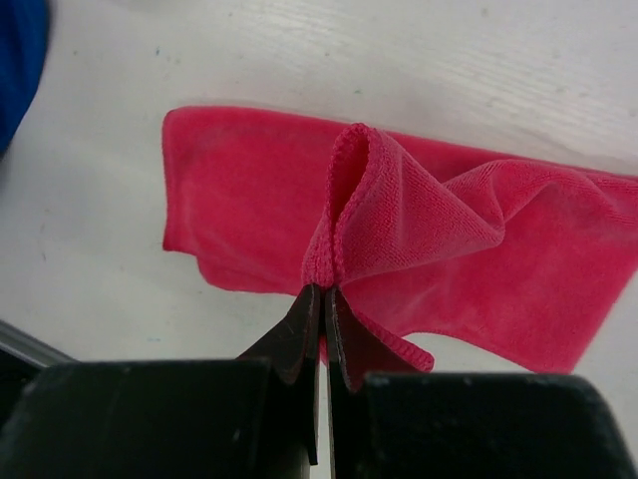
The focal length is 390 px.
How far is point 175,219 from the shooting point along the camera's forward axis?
33.6 centimetres

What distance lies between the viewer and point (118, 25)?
0.296 meters

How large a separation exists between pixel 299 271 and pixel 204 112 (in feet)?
0.470

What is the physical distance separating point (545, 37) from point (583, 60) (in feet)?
0.085

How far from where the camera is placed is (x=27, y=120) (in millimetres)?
348

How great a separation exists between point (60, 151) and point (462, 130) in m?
0.343

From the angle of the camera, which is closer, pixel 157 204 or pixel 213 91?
pixel 213 91

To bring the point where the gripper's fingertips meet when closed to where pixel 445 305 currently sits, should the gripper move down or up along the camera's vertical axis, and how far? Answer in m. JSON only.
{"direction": "down", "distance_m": 0.026}

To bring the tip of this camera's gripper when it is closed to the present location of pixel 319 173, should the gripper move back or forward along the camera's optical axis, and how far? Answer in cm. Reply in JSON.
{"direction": "forward", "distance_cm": 13.8}

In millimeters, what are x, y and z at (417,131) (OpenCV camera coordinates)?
(61, -78, 266)

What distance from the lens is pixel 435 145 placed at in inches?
10.32

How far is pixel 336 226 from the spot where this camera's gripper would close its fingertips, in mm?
27

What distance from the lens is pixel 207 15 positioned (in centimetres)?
27.6

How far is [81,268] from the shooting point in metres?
0.394

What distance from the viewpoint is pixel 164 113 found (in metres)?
0.311

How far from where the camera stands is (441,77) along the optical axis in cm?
25.1

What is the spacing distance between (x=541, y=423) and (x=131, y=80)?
35.8cm

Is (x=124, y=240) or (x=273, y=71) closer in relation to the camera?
(x=273, y=71)

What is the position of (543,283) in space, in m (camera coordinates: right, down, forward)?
(0.151, 0.026, 0.271)

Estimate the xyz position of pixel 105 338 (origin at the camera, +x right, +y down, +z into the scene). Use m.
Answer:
(-0.240, 0.101, 0.420)

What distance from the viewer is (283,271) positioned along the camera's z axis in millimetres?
322

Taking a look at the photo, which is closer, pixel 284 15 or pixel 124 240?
pixel 284 15

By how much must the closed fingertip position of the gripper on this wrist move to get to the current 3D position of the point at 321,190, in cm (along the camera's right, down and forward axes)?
(-0.3, -5.9, 14.3)

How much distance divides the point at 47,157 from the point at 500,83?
1.260 feet

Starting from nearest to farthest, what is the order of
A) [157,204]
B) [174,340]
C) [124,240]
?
[157,204] < [124,240] < [174,340]

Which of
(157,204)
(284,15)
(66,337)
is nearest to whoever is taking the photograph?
(284,15)

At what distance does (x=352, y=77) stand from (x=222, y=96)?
10.0cm
